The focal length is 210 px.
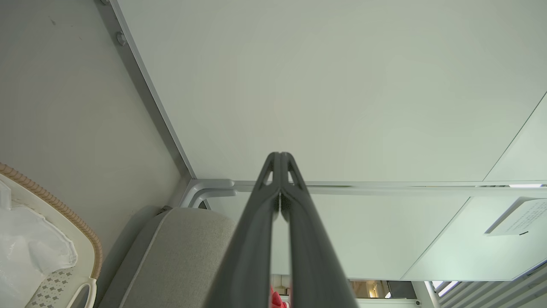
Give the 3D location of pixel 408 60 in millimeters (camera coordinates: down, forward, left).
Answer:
(-213, 498, -330)

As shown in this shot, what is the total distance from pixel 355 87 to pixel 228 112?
371 millimetres

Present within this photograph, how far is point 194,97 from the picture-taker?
2.032 ft

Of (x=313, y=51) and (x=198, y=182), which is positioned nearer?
(x=313, y=51)

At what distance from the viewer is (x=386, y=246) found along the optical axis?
1022 mm

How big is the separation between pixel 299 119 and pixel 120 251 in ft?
2.097

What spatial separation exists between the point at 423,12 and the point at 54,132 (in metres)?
0.824

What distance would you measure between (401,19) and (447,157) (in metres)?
0.485

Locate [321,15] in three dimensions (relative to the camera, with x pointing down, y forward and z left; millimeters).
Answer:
(-296, 461, -107)

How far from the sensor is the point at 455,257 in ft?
3.420

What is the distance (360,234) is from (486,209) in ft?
1.647

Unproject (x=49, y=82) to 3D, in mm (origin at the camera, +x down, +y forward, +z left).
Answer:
(-134, 400, 459)

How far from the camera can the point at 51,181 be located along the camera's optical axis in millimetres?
401

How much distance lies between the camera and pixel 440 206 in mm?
805

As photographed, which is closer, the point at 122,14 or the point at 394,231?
the point at 122,14

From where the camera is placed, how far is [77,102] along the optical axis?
46.0cm

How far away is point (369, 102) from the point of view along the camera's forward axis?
22.76 inches

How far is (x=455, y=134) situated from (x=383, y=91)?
0.937 ft

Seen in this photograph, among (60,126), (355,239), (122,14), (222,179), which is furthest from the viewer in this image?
(355,239)

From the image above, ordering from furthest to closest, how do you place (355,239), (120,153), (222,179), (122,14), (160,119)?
(355,239) > (222,179) > (160,119) > (120,153) > (122,14)

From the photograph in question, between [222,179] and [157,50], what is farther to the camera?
[222,179]

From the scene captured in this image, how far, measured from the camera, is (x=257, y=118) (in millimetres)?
648

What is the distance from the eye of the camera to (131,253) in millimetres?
578
